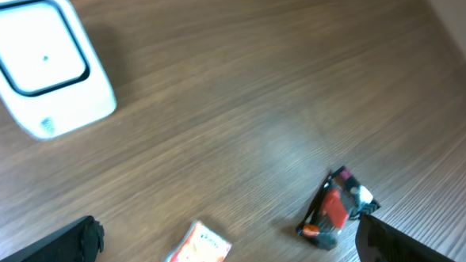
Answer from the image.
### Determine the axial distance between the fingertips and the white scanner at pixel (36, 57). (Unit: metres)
0.180

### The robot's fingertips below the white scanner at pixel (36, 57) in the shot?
yes

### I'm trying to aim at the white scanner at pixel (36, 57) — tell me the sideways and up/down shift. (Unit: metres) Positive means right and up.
(-0.182, 0.035)

